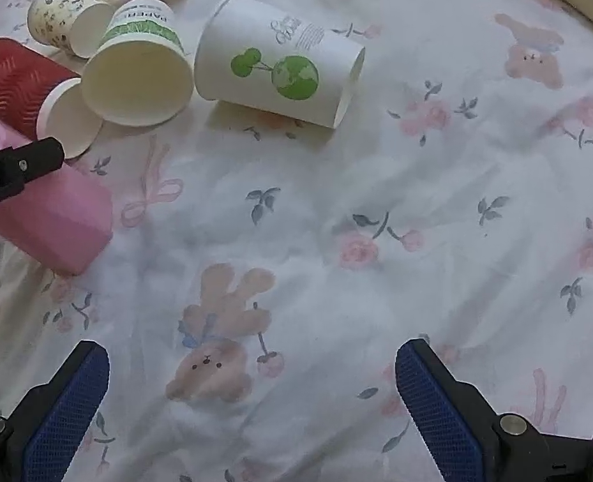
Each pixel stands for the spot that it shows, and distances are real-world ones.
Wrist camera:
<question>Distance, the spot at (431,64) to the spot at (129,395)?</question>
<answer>distance from the spot at (431,64) to the spot at (129,395) is roughly 268 mm</answer>
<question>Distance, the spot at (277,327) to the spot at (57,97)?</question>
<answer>distance from the spot at (277,327) to the spot at (57,97) is roughly 199 mm</answer>
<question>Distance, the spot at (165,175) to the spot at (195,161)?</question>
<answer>distance from the spot at (165,175) to the spot at (195,161) is roughly 22 mm</answer>
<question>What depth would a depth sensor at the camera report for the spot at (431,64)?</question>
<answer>As far as I can tell, the spot at (431,64) is 221 mm from the camera.</answer>
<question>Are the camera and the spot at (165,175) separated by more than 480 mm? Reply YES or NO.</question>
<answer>NO.</answer>
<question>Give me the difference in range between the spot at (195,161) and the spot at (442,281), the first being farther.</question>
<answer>Behind the spot at (442,281), at a greater camera distance, sits the spot at (195,161), by 46 mm.</answer>
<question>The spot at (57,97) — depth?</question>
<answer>Along the camera's viewing axis, the spot at (57,97) is 208 mm out.</answer>
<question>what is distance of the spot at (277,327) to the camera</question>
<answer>The estimated depth of the spot at (277,327) from the camera is 194 mm.</answer>
